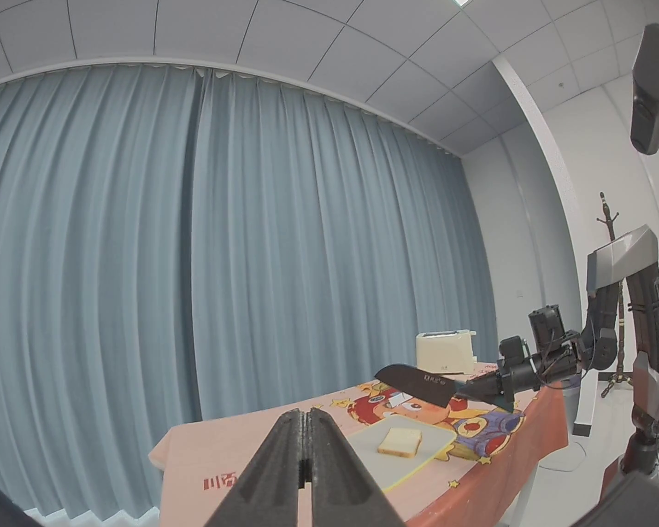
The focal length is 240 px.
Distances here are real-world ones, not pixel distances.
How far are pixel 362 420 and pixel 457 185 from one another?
3021 mm

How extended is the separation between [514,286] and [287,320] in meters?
2.67

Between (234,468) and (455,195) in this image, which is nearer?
(234,468)

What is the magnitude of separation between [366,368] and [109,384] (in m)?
1.44

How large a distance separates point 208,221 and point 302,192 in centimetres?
63.9

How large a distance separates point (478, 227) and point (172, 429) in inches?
135.25

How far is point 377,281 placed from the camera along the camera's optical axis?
1.69 m

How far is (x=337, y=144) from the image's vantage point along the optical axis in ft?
5.97

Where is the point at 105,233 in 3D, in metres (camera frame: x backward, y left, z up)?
(-0.862, 1.066, 0.179)

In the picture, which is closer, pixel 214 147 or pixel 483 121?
pixel 214 147

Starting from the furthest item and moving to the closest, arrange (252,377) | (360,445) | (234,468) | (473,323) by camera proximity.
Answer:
(473,323)
(252,377)
(360,445)
(234,468)

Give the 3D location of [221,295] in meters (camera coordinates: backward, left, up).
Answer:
(-1.118, 0.541, -0.153)

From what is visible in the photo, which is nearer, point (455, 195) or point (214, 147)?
point (214, 147)

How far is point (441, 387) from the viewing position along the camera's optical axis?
335mm

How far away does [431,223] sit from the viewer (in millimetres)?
2228

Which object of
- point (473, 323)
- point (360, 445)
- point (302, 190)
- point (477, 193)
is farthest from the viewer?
point (477, 193)

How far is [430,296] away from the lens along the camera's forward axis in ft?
6.49

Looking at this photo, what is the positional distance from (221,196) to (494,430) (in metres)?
1.47

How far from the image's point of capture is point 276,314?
1.24 metres

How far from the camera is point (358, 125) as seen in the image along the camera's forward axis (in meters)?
2.04

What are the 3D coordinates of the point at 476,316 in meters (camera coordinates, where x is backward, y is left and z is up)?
(-2.348, -1.585, -0.530)

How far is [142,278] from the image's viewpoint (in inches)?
35.95

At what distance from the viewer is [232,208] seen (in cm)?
123.8
